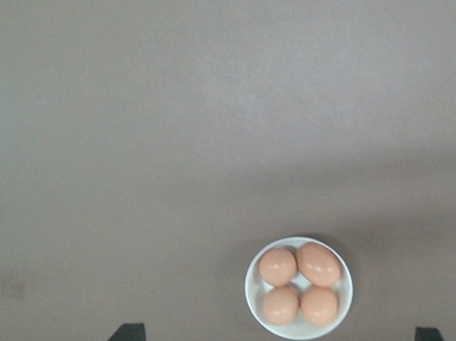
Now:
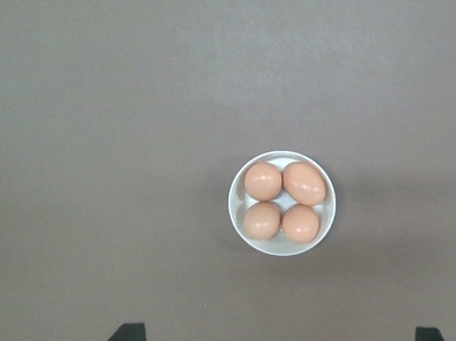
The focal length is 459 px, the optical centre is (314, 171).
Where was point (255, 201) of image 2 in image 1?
[272, 287]
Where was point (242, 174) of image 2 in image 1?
[257, 262]
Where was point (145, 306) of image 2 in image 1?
out of view
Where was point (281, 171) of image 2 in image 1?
[295, 256]
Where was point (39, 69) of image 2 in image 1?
[51, 175]
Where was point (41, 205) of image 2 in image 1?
[66, 305]
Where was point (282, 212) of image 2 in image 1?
[300, 294]
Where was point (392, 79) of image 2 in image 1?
[396, 150]
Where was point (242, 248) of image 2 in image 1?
[263, 334]
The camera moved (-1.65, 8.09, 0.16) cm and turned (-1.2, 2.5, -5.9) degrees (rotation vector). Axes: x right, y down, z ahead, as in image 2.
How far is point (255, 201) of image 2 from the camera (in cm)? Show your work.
In image 1: (272, 287)
Lens distortion: small
Corrected for the turn = (272, 287) rotated by (1.2, -2.5, 5.9) degrees = (241, 271)
Parallax in y = 271 - 201 = 70 px
Pixels from centre = 271 - 171 = 100 px
Depth = (focal length · move down - pixels from centre · move ahead) / parallax = (459 · 8.09 - 100 · 0.16) / 70 = (3713.31 - 16) / 70 = 3697.31 / 70 = 52.8 cm
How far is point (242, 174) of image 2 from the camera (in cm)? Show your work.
In image 1: (257, 262)
Lens distortion: small
Corrected for the turn = (257, 262) rotated by (1.2, -2.5, 5.9) degrees = (228, 245)
Parallax in y = 245 - 174 = 71 px
Pixels from centre = 245 - 171 = 74 px
Depth = (focal length · move down - pixels from centre · move ahead) / parallax = (459 · 8.09 - 74 · 0.16) / 71 = (3713.31 - 11.84) / 71 = 3701.47 / 71 = 52.1 cm
